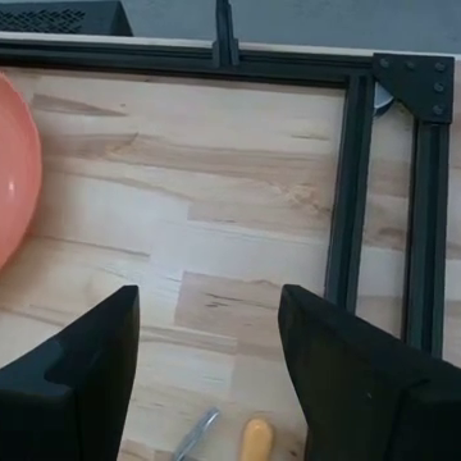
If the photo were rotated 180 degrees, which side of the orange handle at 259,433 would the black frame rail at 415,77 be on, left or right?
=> Left
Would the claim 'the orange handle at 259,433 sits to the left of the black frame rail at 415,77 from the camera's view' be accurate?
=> Yes
